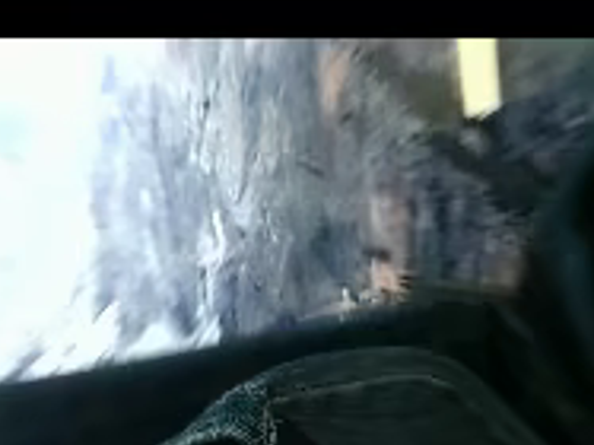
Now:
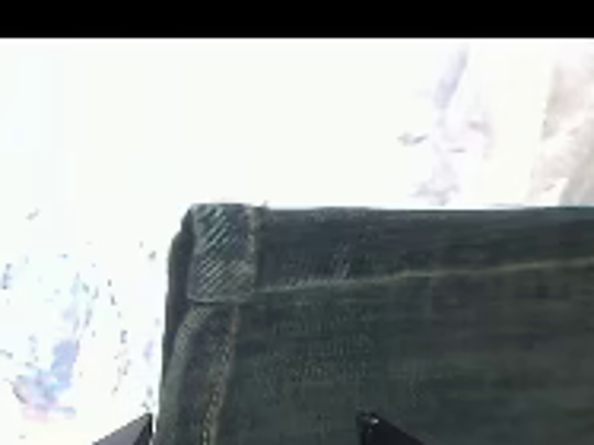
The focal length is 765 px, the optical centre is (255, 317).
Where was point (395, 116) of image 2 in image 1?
out of view
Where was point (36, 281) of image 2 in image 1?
out of view
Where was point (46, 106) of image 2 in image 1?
out of view
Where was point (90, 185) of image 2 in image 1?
out of view
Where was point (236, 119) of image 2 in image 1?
out of view
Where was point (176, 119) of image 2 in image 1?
out of view
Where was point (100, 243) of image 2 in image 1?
out of view
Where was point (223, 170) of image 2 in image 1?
out of view
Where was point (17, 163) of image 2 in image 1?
out of view
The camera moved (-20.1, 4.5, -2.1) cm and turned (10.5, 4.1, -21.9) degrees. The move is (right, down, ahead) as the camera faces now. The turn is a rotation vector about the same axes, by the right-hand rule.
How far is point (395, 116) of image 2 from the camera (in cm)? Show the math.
Same point in image 1: out of view, so can't triangulate
Depth by eye ≈ 25.5 cm
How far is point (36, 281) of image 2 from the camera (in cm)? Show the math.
Same point in image 1: out of view, so can't triangulate
Depth by eye ≈ 21.2 cm
